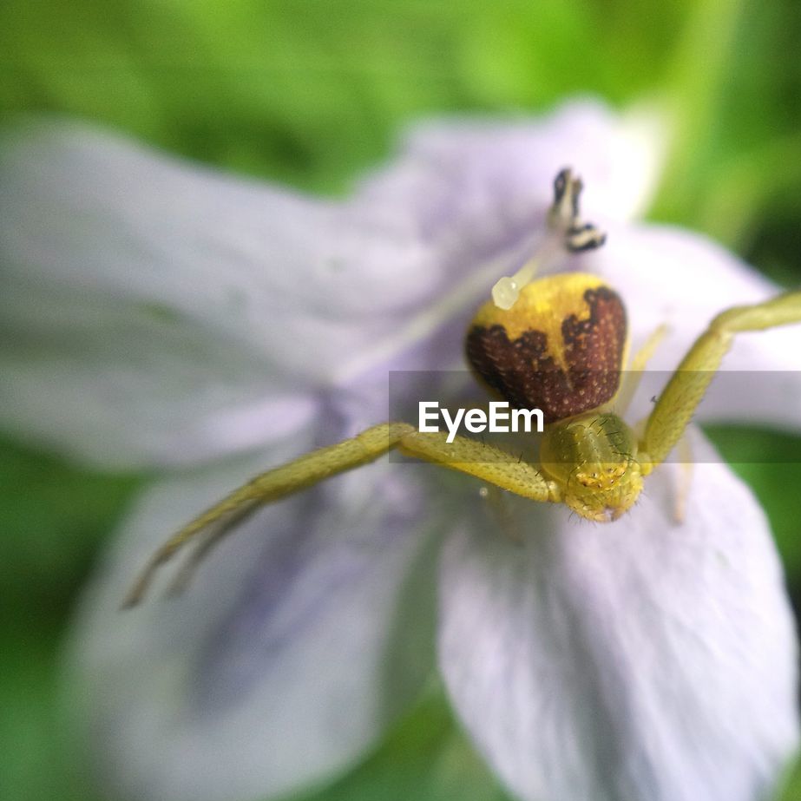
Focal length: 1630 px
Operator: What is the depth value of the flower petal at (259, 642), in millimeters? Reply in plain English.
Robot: The range from the camera to the flower petal at (259, 642) is 39 millimeters.
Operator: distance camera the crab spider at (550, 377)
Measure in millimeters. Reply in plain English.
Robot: Measured from the camera, the crab spider at (550, 377) is 34 millimeters away.
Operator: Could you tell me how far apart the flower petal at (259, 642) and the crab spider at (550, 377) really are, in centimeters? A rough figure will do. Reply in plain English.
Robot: The direct distance between the flower petal at (259, 642) and the crab spider at (550, 377) works out to 1 centimeter.
